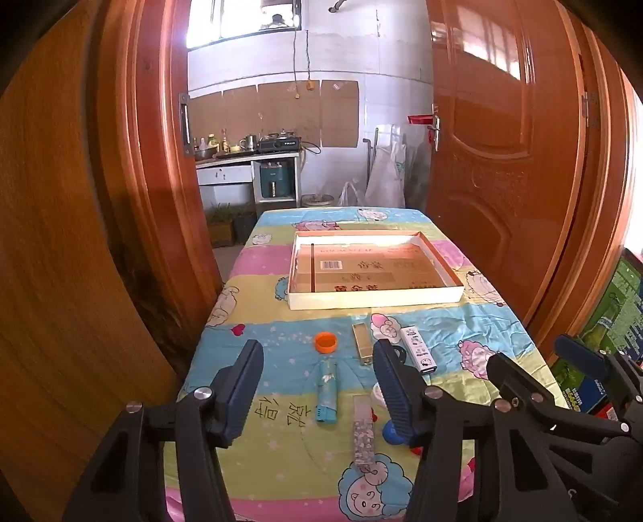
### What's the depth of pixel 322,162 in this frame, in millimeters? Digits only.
2038

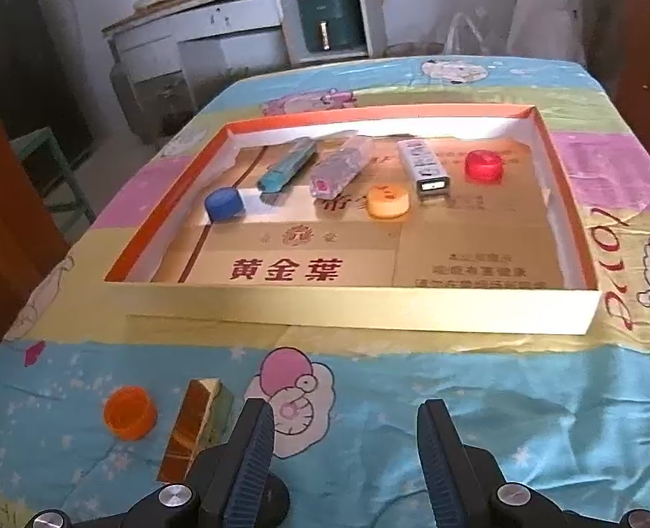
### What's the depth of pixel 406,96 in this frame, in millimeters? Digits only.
473

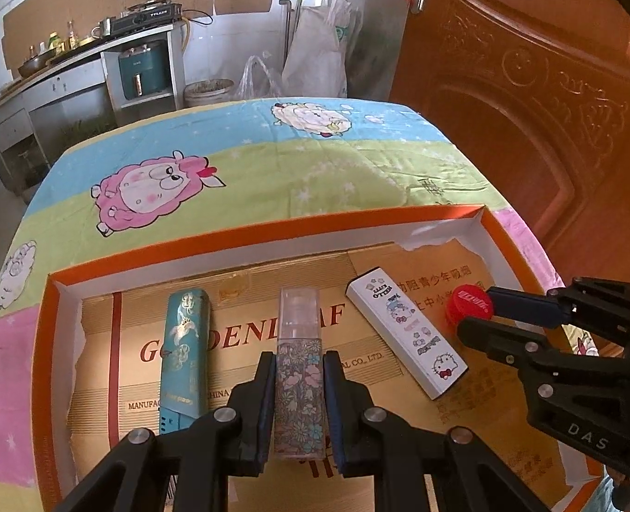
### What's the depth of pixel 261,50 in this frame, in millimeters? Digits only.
1372

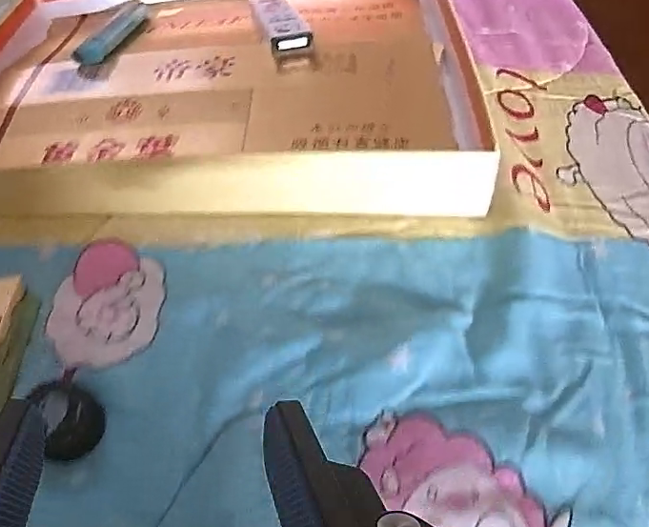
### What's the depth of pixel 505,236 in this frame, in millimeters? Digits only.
236

